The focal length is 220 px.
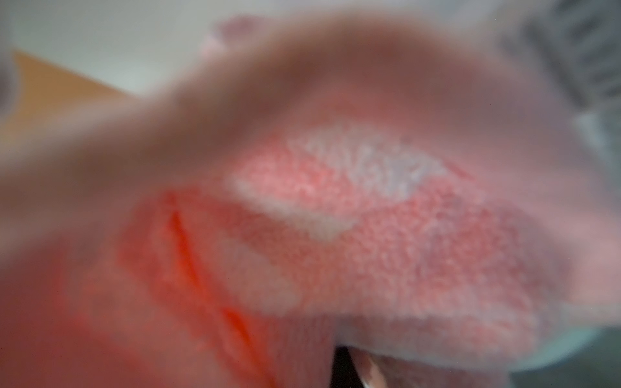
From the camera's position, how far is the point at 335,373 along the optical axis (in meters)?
0.075

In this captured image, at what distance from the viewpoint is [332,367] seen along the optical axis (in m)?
0.076
